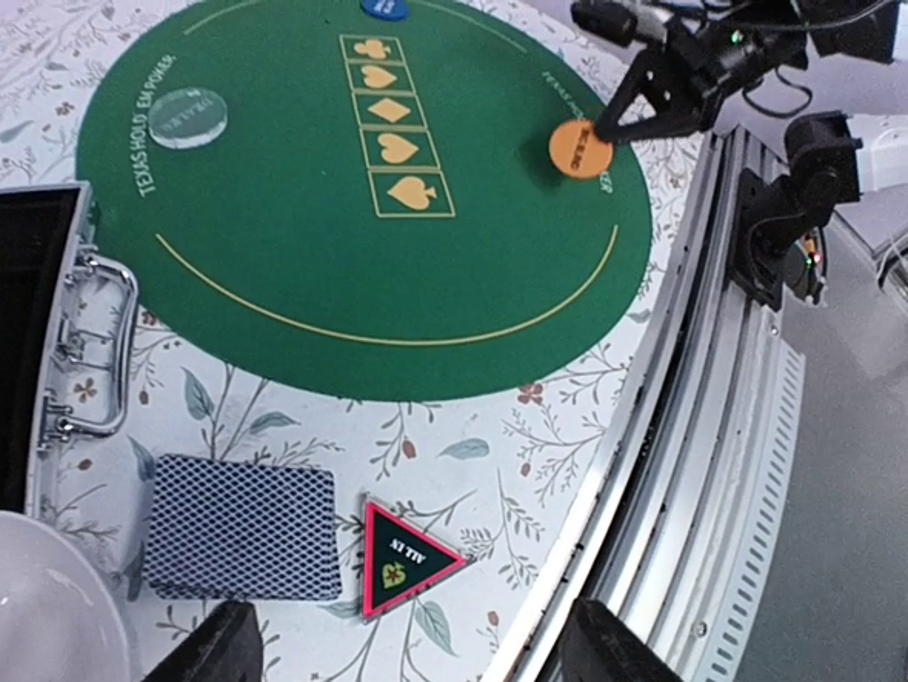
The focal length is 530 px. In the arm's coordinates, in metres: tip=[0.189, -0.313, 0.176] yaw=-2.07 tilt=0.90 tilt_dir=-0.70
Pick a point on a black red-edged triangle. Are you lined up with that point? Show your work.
Black red-edged triangle: at (405, 558)
Spot straight below the gripper: (329, 603)
Gap right in the picture: about 0.038 m
Gap up in the picture: about 0.024 m
Picture right, in the arm's axes = (cos(yaw), sin(yaw)) = (cos(-2.07), sin(-2.07)) = (-0.479, -0.878)
Picture up, in the arm's axes = (-sin(yaw), cos(yaw)) = (0.878, -0.479)
Move = gap right * picture right + gap up * picture up = 0.038 * (-0.479, -0.878) + 0.024 * (0.878, -0.479) = (0.003, -0.045) m
Target = tip + move = (0.189, -0.313) + (0.003, -0.045) = (0.192, -0.358) m
Length of the move = sqrt(0.003^2 + (-0.045)^2) = 0.045 m
Lined up (within 0.02 m)? 0.045 >= 0.02, so no
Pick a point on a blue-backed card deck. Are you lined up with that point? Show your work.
Blue-backed card deck: at (243, 527)
Spot straight below the gripper: (329, 603)
Gap right in the picture: about -0.043 m
Gap up in the picture: about 0.033 m
Picture right, in the arm's axes = (cos(yaw), sin(yaw)) = (cos(-2.07), sin(-2.07)) = (-0.479, -0.878)
Picture up, in the arm's axes = (-sin(yaw), cos(yaw)) = (0.878, -0.479)
Move = gap right * picture right + gap up * picture up = -0.043 * (-0.479, -0.878) + 0.033 * (0.878, -0.479) = (0.050, 0.022) m
Target = tip + move = (0.189, -0.313) + (0.050, 0.022) = (0.239, -0.291) m
Length of the move = sqrt(0.050^2 + 0.022^2) = 0.055 m
Lined up (within 0.02 m)? 0.055 >= 0.02, so no
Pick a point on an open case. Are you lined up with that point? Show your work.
Open case: at (85, 347)
Spot straight below the gripper: (329, 603)
Gap right in the picture: about -0.149 m
Gap up in the picture: about 0.124 m
Picture right, in the arm's axes = (cos(yaw), sin(yaw)) = (cos(-2.07), sin(-2.07)) = (-0.479, -0.878)
Picture up, in the arm's axes = (-sin(yaw), cos(yaw)) = (0.878, -0.479)
Move = gap right * picture right + gap up * picture up = -0.149 * (-0.479, -0.878) + 0.124 * (0.878, -0.479) = (0.180, 0.071) m
Target = tip + move = (0.189, -0.313) + (0.180, 0.071) = (0.369, -0.242) m
Length of the move = sqrt(0.180^2 + 0.071^2) = 0.193 m
Lined up (within 0.02 m)? 0.193 >= 0.02, so no
